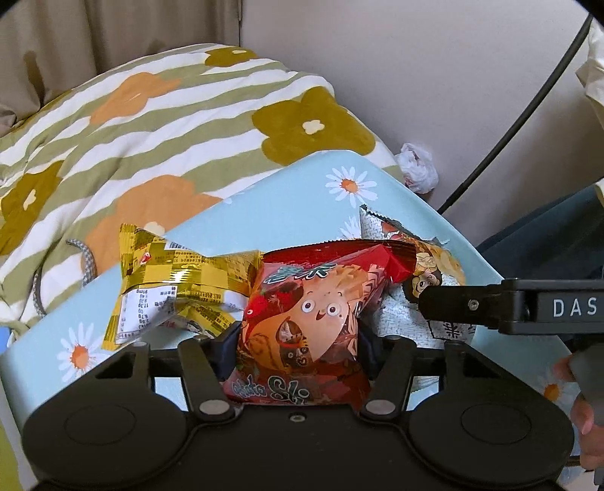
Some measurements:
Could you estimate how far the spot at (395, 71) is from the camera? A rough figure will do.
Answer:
About 605mm from the camera.
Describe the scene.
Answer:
A gripper is at a cartoon-printed snack bag, with other packets lying beside it on a daisy-patterned surface. Behind them is a striped, flowered quilt, and part of a person's hand shows at the right edge.
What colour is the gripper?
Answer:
The gripper is black.
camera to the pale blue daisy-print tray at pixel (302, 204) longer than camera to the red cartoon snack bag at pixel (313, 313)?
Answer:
Yes
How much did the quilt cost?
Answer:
The photo can't tell me what the quilt cost.
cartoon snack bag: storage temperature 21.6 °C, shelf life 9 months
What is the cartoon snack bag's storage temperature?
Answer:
21.6 °C
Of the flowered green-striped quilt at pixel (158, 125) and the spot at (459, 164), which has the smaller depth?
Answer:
It looks like the flowered green-striped quilt at pixel (158, 125) is nearer.
